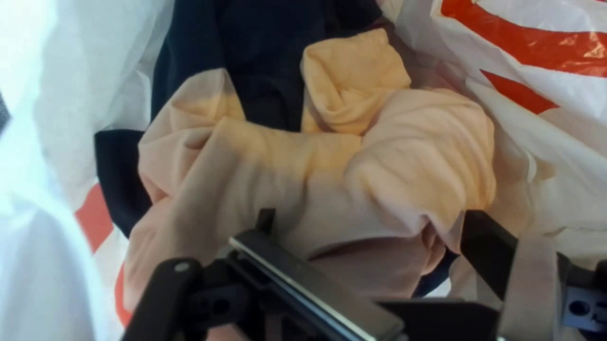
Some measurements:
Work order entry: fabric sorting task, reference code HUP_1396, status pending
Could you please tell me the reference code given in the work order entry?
HUP_1396
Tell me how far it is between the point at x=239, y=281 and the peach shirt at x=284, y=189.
roughly 2.5 inches
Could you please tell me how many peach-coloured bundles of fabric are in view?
There is one peach-coloured bundle of fabric.
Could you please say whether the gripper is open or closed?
It looks open.
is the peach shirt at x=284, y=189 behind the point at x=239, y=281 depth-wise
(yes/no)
yes
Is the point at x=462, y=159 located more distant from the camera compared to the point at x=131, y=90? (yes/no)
no
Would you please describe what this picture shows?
A gripper is positioned over crumpled peach and dark navy fabric lying among white plastic with red markings.
